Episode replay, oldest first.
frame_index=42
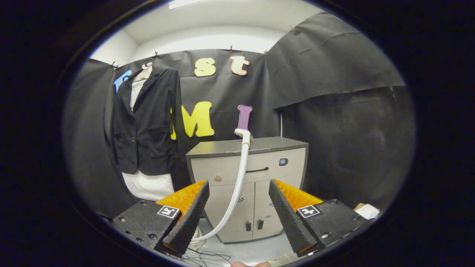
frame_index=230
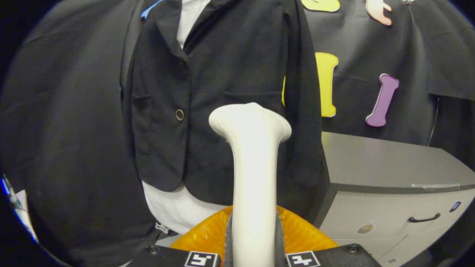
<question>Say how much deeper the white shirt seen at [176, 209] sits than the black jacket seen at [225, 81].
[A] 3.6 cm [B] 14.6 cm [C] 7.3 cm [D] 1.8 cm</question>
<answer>[C] 7.3 cm</answer>
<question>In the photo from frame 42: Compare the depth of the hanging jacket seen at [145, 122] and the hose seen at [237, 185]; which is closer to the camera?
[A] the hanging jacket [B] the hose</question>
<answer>[B] the hose</answer>
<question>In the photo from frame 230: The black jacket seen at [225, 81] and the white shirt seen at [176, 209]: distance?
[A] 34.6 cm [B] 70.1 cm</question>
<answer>[A] 34.6 cm</answer>
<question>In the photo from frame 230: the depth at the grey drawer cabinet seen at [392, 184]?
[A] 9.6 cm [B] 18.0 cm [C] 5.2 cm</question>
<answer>[B] 18.0 cm</answer>
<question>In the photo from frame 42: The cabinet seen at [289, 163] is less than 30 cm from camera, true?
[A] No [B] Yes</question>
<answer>[A] No</answer>
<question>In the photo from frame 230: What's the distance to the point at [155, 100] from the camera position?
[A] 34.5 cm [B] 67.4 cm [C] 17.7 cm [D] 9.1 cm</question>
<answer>[A] 34.5 cm</answer>
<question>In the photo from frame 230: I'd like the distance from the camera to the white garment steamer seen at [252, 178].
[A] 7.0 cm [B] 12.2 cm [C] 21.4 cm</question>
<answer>[B] 12.2 cm</answer>
